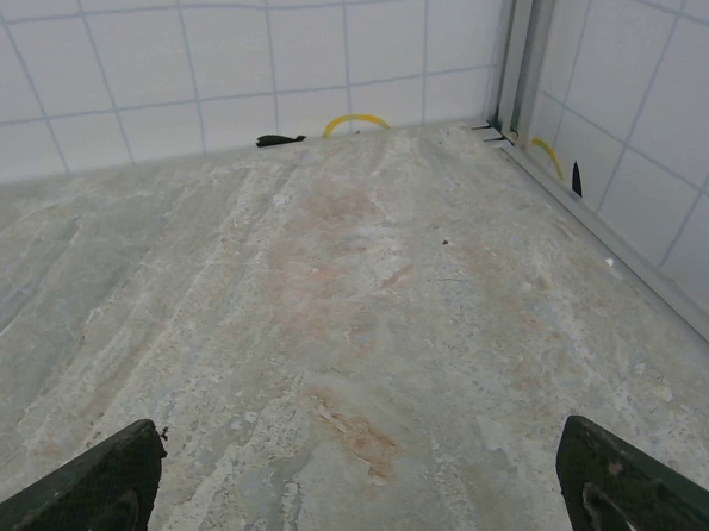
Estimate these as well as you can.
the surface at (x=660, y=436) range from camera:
8 inches
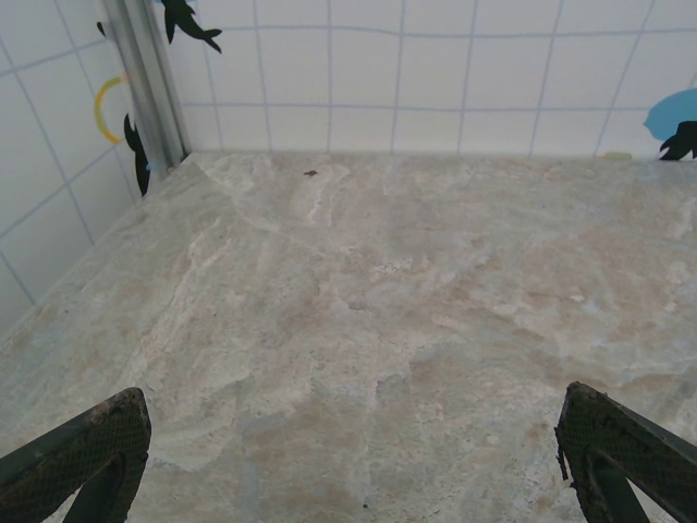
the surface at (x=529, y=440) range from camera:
8 inches
